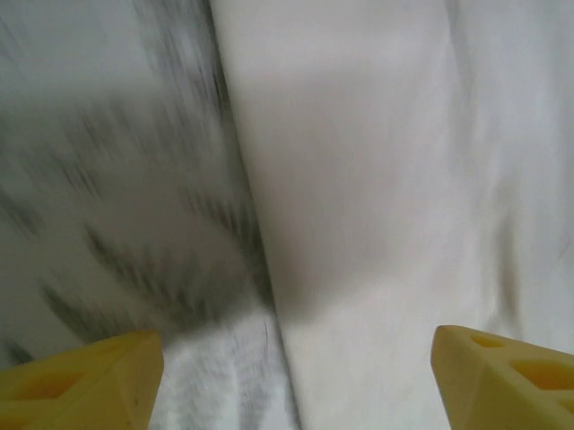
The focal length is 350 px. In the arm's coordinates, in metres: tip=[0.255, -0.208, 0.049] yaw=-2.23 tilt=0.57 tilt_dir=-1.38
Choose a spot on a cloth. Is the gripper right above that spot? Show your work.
Cloth: at (405, 124)
Going straight down, the gripper lands at: (261, 310)
Offset right in the picture ≈ 0.061 m
Offset up in the picture ≈ 0.069 m
Picture right, in the arm's axes = (cos(yaw), sin(yaw)) = (cos(-2.23), sin(-2.23)) = (-0.612, -0.790)
Picture up, in the arm's axes = (-sin(yaw), cos(yaw)) = (0.790, -0.612)
Move = offset right * picture right + offset up * picture up = 0.061 * (-0.612, -0.790) + 0.069 * (0.790, -0.612) = (0.017, -0.090) m
Goal = tip + move = (0.255, -0.208) + (0.017, -0.090) = (0.272, -0.298) m
Distance to move = sqrt(0.017^2 + (-0.090)^2) = 0.092 m
Lined up (within 0.02 m)? 0.092 >= 0.02, so no
